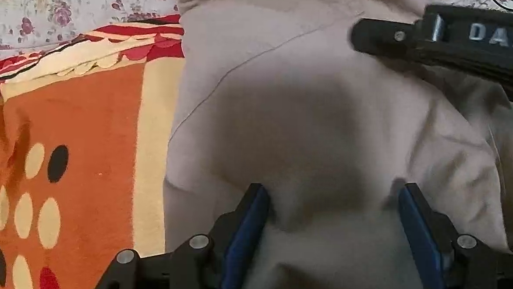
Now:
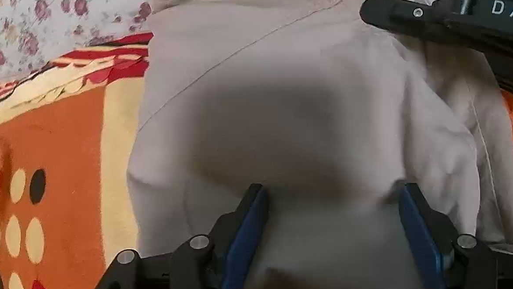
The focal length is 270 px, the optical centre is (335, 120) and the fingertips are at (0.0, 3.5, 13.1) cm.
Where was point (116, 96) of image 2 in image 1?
[156, 76]
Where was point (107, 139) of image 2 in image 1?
[145, 120]
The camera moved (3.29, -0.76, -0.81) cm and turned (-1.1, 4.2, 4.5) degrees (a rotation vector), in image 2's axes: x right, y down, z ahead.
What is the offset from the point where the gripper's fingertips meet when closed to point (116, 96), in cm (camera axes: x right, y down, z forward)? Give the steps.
Same point in image 1: (156, 76)
Lens distortion: significant, but it mostly cancels in the depth
Without the rotation = (156, 76) rotated by (1.1, -4.2, -4.5) degrees = (122, 84)
Shift in y = 84 - 96 = -12 px
Pixels from centre = 84 - 120 = -36 px
Depth = (focal length * move down - pixels from centre * move ahead) / shift = (270 * (-0.76) - (-36) * (-0.81)) / (-12) = (-205.2 - 29.16) / (-12) = -234.36 / (-12) = 19.5 cm
Right of the camera ≈ -21.0 cm
Down from the camera ≈ -2.2 cm
From the fingertips = (right, down, depth) - fingertips = (-21.0, -2.2, 19.5) - (0.0, 3.5, 13.1) = (-21.0, -5.7, 6.4) cm
Would closing now pinch that exact spot? no
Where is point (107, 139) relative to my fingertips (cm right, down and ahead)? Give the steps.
Same point in image 1: (145, 120)
Lens distortion: too large to triangulate
Depth by eye ≈ 16.0 cm
Right of the camera ≈ -18.3 cm
Down from the camera ≈ 1.6 cm
From the fingertips = (right, down, depth) - fingertips = (-18.3, 1.6, 16.0) - (0.0, 3.5, 13.1) = (-18.3, -1.9, 2.9) cm
Would closing now pinch that exact spot? no
